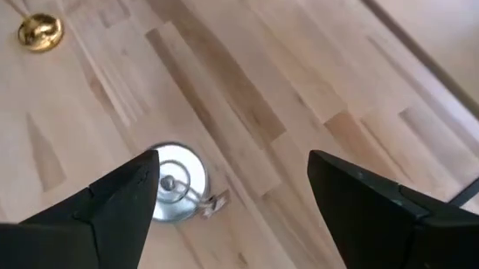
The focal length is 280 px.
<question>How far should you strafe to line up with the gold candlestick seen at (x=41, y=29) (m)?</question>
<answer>About 0.265 m to the left.</answer>
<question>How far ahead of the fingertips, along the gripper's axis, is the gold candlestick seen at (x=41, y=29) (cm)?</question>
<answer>That'd be 33.4 cm.</answer>
